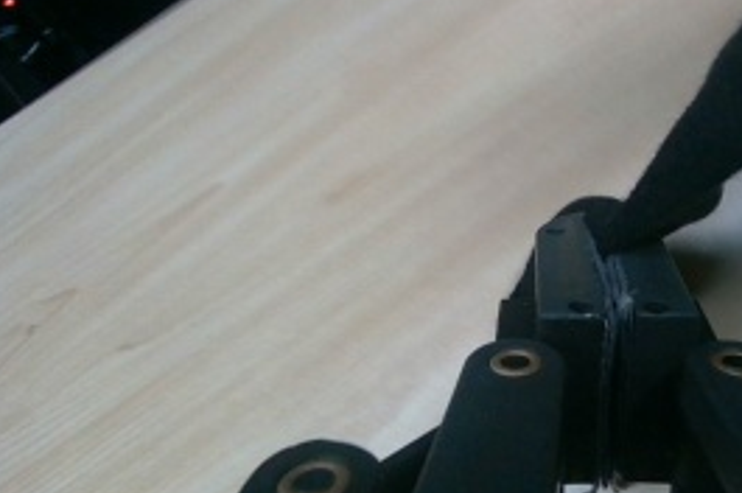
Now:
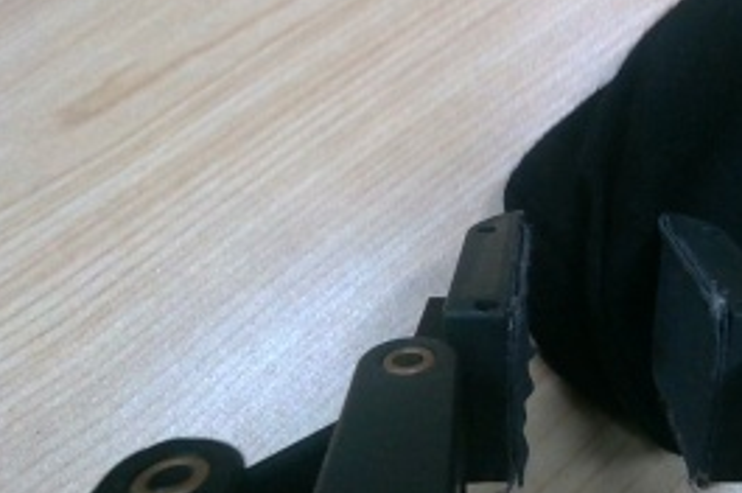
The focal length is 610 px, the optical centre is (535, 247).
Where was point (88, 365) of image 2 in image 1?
[325, 338]
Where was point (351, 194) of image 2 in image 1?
[487, 229]
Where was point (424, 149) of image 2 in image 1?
[536, 198]
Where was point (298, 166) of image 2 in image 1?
[456, 215]
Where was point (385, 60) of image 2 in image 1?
[515, 146]
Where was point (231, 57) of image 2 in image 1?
[422, 155]
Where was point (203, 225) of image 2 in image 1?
[397, 254]
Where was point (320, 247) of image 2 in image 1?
[465, 263]
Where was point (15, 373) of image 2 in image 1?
[287, 344]
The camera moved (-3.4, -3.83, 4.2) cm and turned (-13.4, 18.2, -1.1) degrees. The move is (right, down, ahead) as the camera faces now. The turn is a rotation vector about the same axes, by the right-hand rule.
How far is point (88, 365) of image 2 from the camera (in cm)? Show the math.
Same point in image 1: (325, 338)
Lens distortion: small
With the camera's turn undone = (325, 338) rotated by (13.4, -18.2, 1.1) degrees = (74, 190)
Shift in y = 190 - 365 = -175 px
Pixels from centre = 190 - 247 = -57 px
Depth = (focal length * move down - pixels from centre * move ahead) / shift = (610 * (-3.83) - (-57) * 4.2) / (-175) = (-2336.3 - (-239.4)) / (-175) = -2096.9 / (-175) = 12.0 cm
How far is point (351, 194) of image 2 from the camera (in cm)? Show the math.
Same point in image 1: (487, 229)
Lens distortion: small
With the camera's turn undone = (487, 229) rotated by (13.4, -18.2, 1.1) degrees = (275, 70)
Shift in y = 70 - 194 = -124 px
Pixels from centre = 70 - 247 = -177 px
Depth = (focal length * move down - pixels from centre * move ahead) / shift = (610 * (-3.83) - (-177) * 4.2) / (-124) = (-2336.3 - (-743.4)) / (-124) = -1592.9 / (-124) = 12.8 cm
